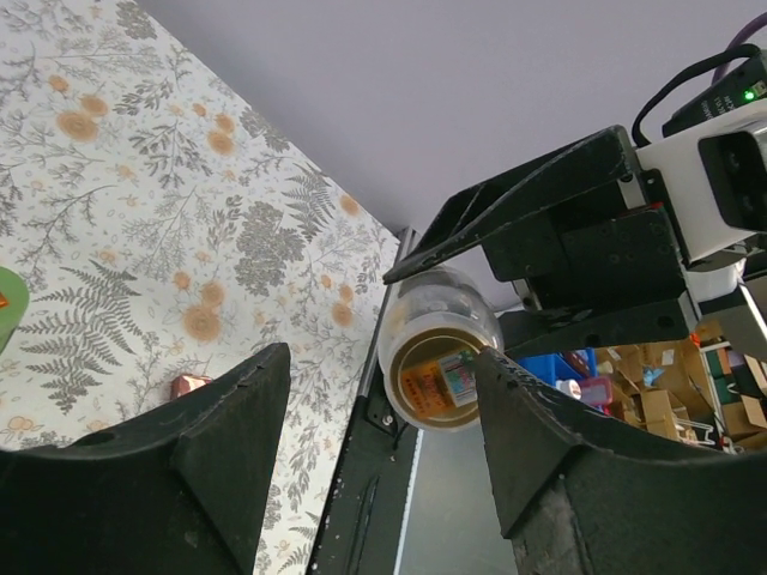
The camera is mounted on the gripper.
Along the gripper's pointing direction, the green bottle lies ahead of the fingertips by 13 centimeters.
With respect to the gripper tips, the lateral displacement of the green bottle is 27 centimeters left.
